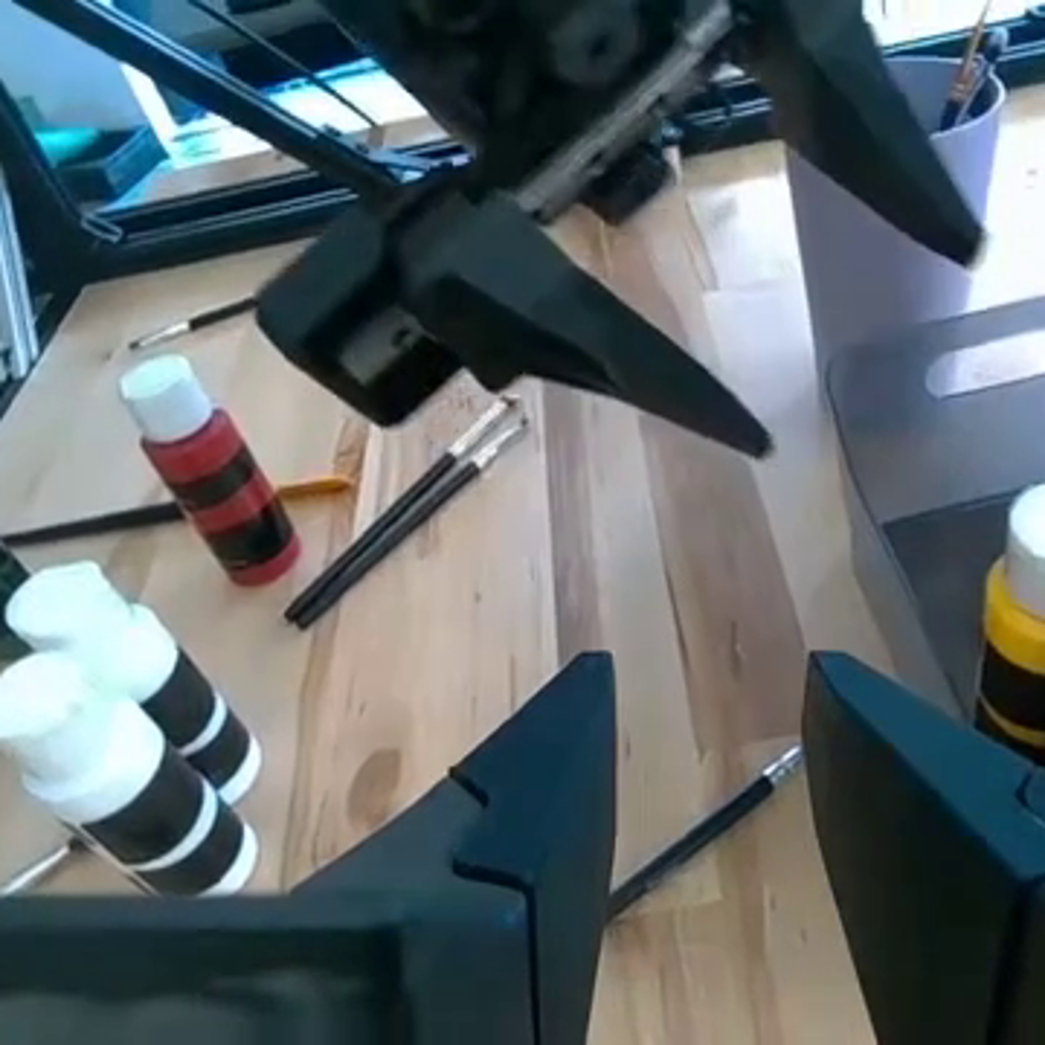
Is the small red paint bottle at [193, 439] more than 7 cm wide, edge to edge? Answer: No
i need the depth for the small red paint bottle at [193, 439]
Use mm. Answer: About 344 mm
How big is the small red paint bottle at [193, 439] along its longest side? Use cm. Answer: About 10.0 cm
